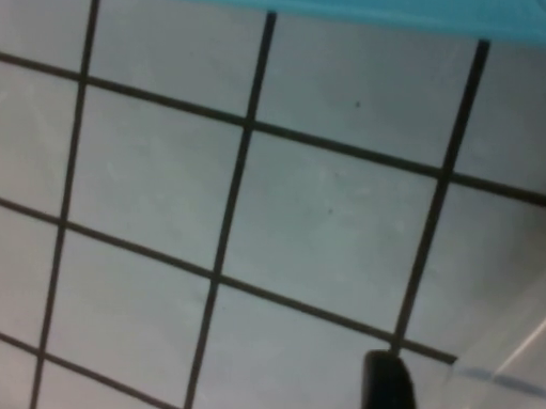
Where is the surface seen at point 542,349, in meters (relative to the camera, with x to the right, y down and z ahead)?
(0.065, 0.035, 0.156)

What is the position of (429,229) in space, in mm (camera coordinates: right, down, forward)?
(39, 6, 162)

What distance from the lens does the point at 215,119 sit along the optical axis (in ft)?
0.586

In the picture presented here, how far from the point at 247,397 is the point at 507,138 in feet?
0.326

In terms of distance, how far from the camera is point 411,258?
16.4 cm

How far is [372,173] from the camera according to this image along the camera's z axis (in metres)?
0.165

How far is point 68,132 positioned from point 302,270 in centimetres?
8.2

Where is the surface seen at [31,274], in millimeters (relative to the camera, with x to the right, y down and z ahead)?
(-76, 22, 205)

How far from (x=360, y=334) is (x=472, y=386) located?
0.030 metres

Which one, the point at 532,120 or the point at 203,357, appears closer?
the point at 532,120

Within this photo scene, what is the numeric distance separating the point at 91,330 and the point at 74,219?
35 mm

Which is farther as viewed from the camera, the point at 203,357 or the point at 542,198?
the point at 203,357

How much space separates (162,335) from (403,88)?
9.9cm

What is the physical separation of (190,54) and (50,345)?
0.334 feet

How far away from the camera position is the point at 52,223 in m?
0.200

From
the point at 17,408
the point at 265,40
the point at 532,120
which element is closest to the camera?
the point at 532,120

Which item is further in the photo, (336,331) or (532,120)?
(336,331)

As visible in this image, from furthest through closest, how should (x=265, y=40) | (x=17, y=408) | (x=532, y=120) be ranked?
1. (x=17, y=408)
2. (x=265, y=40)
3. (x=532, y=120)

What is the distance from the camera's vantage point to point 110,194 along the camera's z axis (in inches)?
7.57

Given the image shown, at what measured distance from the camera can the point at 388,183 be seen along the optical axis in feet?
0.538

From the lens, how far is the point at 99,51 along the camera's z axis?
189 millimetres

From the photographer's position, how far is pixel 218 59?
176 millimetres

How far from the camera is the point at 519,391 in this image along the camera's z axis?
6.24 inches
